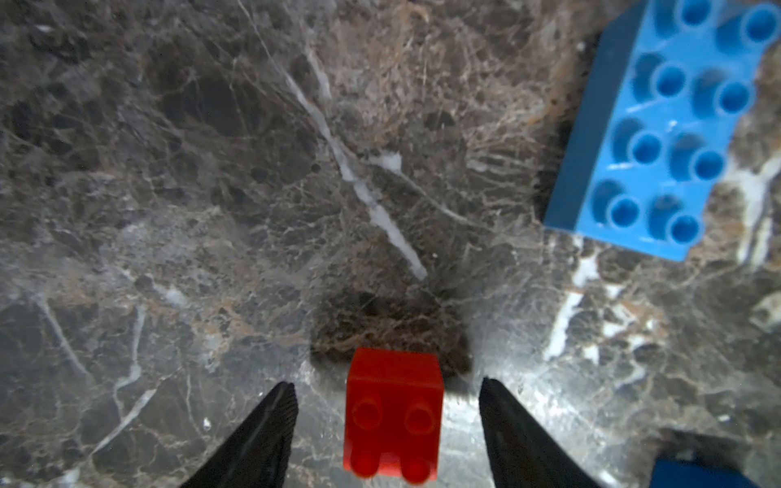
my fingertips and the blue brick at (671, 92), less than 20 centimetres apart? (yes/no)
yes
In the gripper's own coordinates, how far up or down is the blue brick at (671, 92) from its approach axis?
up: 8.7 centimetres
